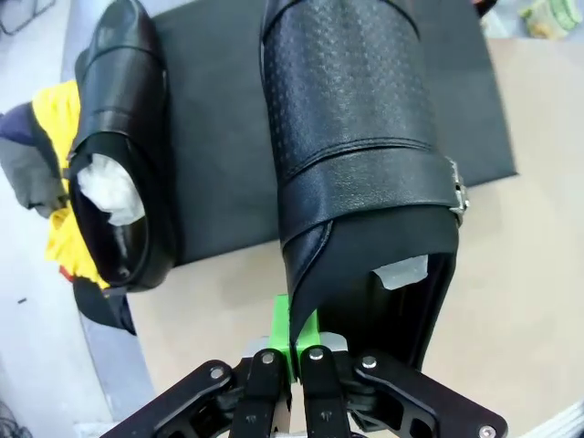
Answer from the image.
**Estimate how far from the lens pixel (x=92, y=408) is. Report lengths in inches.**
About 50.8 inches from the camera.

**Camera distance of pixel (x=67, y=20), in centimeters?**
Looks like 140.5 centimeters.

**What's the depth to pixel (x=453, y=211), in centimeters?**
I'd say 11.4 centimeters.

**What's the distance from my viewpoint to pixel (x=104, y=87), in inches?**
Looks like 8.7 inches.

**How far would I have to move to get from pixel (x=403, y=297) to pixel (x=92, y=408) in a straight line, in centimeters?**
181.5 centimeters or so.

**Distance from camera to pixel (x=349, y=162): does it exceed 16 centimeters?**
No

